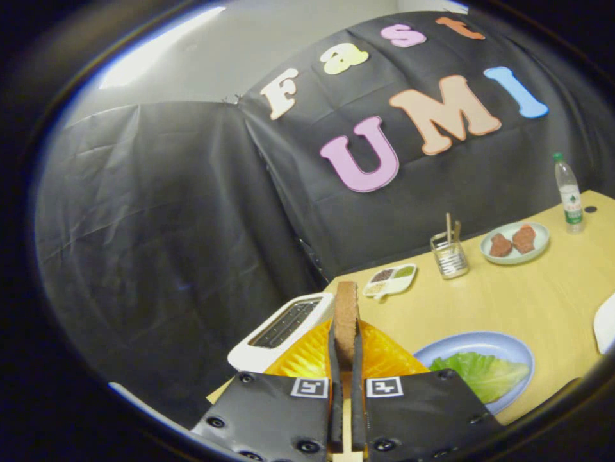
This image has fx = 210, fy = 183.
I'd like to know which is nearer the camera: point (207, 139) or point (195, 298). Tell me briefly. Should be point (195, 298).
From the camera, how far is point (281, 174) (mm)? Tell me briefly. That's 1028 mm.
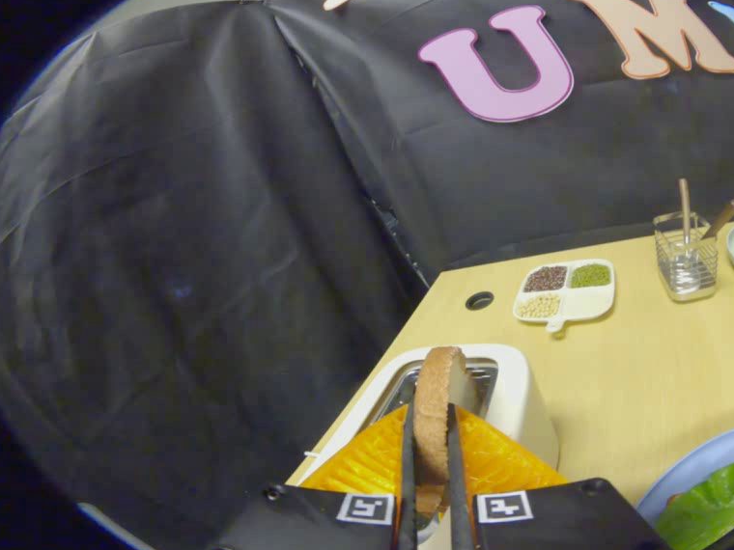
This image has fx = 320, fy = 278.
I'd like to know which is nearer the camera: point (223, 426) or point (610, 407). Tell me briefly. Should be point (610, 407).
From the camera, how far is point (302, 149) (mm)? Tell me briefly. That's 678 mm.
